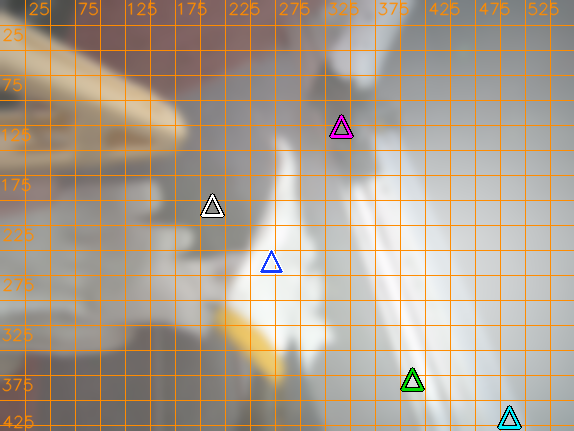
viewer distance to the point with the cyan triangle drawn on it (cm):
34.0
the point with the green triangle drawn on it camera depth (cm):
37.5
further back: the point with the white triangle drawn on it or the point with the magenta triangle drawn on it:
point with the white triangle drawn on it
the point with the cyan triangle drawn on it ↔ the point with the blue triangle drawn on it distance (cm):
45.8
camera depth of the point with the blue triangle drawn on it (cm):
9.4
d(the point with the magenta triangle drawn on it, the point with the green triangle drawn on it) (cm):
37.5
